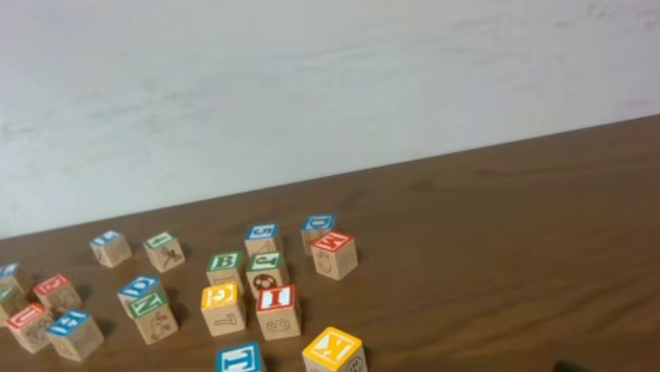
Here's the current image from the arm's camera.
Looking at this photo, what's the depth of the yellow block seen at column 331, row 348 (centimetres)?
roughly 30.3 centimetres

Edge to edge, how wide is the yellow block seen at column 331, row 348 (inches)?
roughly 1.1 inches

